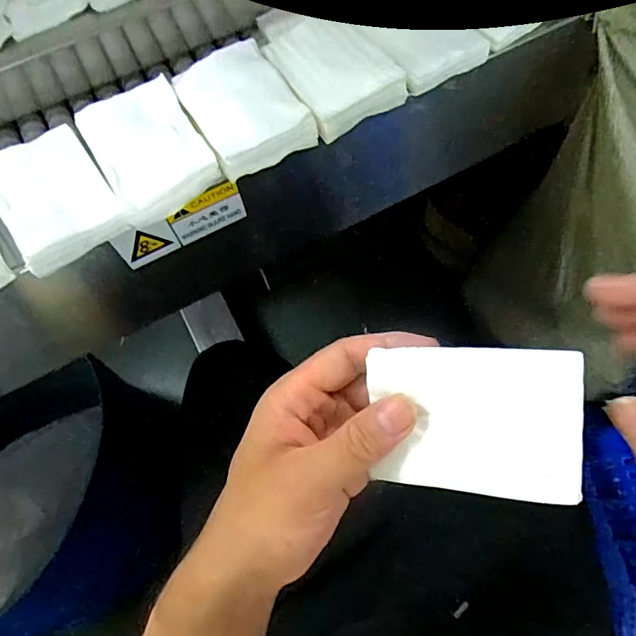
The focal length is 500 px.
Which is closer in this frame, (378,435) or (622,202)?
(378,435)

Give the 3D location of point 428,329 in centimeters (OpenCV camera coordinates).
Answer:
(25.8, 2.7, 115.6)

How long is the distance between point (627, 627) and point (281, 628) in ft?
1.97

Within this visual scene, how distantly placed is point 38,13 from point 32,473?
60.6cm

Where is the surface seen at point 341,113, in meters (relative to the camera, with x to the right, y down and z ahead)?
(0.017, -0.148, 0.359)

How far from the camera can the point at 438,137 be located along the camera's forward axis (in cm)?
95.6

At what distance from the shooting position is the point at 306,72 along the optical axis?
0.37 metres

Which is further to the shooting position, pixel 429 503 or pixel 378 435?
pixel 429 503

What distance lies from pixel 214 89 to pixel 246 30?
0.20 meters

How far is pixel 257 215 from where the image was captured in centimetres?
107.6

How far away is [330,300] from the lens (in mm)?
1180

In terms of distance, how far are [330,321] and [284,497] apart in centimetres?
98.3

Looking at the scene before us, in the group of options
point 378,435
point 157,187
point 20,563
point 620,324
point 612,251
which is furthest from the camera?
point 20,563

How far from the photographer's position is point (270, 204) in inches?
42.08

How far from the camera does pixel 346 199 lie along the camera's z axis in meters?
1.07

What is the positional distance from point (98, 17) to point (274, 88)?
21.5 centimetres

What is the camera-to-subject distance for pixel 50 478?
0.76 m

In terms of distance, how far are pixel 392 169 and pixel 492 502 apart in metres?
0.71

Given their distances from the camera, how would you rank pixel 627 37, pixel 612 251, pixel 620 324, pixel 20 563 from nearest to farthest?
pixel 620 324, pixel 627 37, pixel 612 251, pixel 20 563

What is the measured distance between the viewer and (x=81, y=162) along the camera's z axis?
0.36m

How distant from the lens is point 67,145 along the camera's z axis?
0.37 metres

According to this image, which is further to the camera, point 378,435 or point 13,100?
point 13,100

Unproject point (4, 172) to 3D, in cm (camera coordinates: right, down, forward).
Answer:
(-22.3, -10.4, 35.3)
